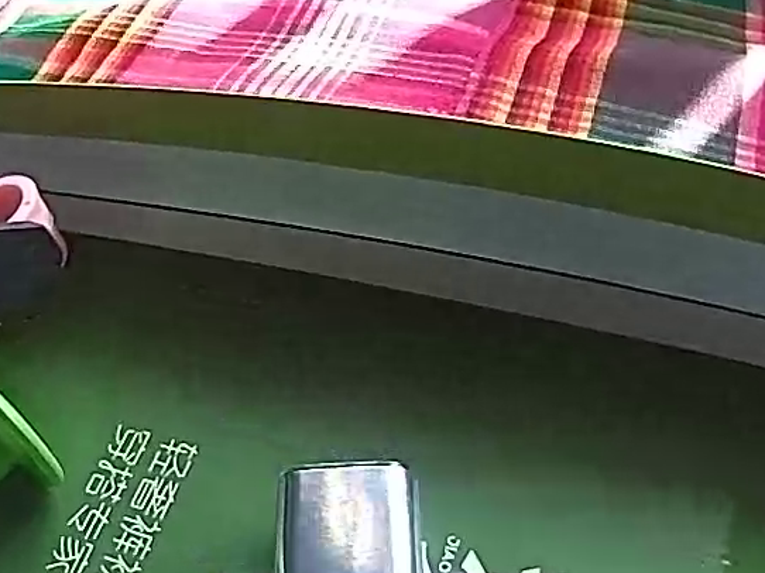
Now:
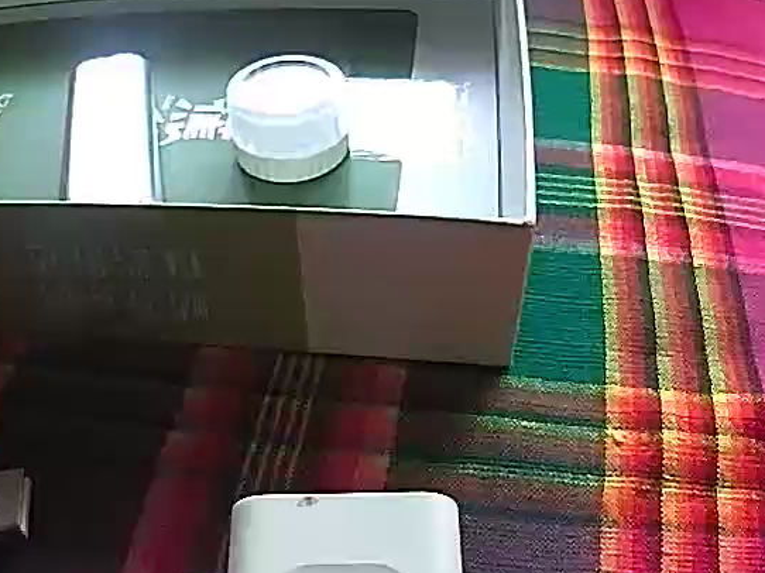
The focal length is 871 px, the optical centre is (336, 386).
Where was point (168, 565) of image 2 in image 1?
out of view
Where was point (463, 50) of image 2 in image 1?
out of view
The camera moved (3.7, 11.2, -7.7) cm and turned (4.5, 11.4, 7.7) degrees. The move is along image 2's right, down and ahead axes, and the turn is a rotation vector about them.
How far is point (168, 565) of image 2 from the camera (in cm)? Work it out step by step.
In image 1: out of view, so can't triangulate
Estimated depth ~ 13.8 cm
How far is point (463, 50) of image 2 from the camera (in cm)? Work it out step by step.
In image 1: out of view, so can't triangulate
Estimated depth ~ 22.5 cm
